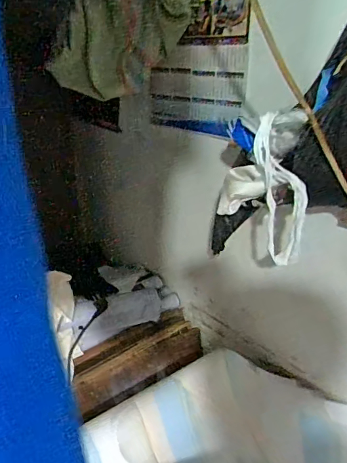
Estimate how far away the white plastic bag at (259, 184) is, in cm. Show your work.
Endpoints: (303, 111), (273, 263)
True span ~ 27.4 cm
Span in the image = sqrt((303 - 273)**2 + (263 - 111)**2) = 155 px
Focal length ~ 430 px
Depth = focal length * true span / span in the image = 430 * 27.4 / 155 = 76.0 cm
